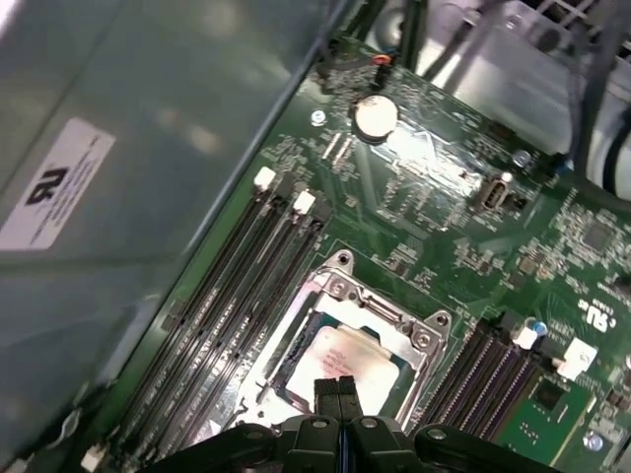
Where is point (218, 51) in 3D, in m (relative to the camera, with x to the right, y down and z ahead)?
(-0.026, -0.052, 0.108)

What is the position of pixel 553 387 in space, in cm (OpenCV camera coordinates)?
(10.5, 6.5, 17.0)

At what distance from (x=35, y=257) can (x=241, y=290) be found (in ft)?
0.352

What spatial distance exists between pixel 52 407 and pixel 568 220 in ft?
0.790

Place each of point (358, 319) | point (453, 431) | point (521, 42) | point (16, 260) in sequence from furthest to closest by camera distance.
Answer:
point (521, 42), point (358, 319), point (453, 431), point (16, 260)

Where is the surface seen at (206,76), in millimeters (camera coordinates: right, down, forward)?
(-30, -46, 109)

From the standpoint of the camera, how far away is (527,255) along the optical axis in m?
0.189

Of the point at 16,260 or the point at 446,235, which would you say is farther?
the point at 446,235

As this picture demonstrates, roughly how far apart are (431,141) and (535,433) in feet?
0.454

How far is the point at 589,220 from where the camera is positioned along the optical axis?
18.9 cm

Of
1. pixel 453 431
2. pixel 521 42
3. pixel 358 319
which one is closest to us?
pixel 453 431

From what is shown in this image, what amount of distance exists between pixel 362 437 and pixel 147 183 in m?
0.092

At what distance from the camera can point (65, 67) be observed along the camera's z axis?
6.5 cm

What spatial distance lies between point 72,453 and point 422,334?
0.585ft

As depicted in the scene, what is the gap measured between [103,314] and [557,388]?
0.617 ft

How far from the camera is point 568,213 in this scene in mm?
189

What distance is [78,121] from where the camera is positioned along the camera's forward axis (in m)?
0.075

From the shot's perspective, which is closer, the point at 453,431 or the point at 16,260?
the point at 16,260

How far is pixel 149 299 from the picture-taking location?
0.584 ft

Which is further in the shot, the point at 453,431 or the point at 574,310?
the point at 574,310

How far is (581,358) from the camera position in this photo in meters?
0.188

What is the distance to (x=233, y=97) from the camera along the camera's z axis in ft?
0.439

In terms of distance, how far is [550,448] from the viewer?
6.18 inches
